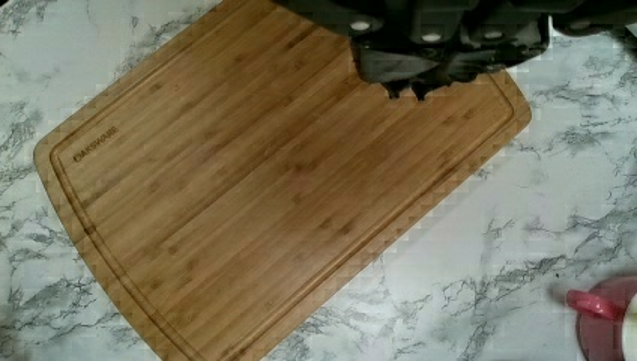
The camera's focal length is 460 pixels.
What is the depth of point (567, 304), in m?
0.419
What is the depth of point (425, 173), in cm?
43.1
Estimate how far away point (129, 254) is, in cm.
42.6
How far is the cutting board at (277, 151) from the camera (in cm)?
45.4
